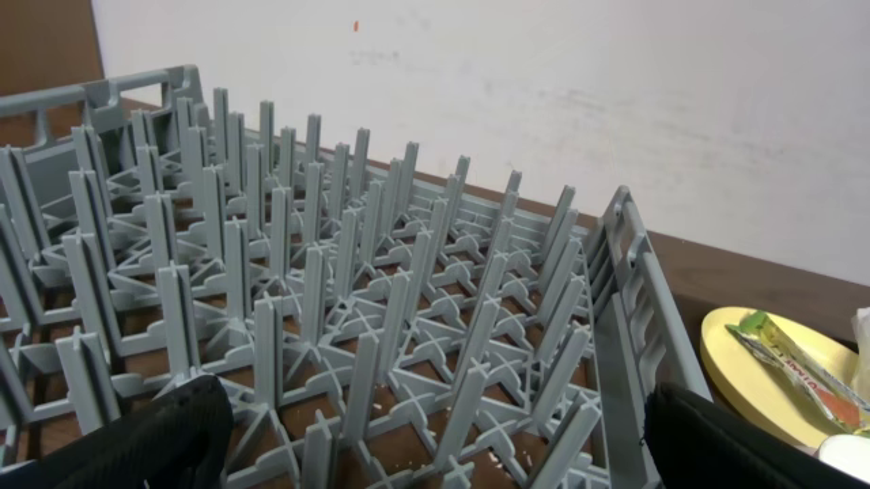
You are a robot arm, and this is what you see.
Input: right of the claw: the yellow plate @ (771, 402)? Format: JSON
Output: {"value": true}
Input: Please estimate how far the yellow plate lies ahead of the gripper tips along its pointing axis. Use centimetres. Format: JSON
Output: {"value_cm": 19.2}
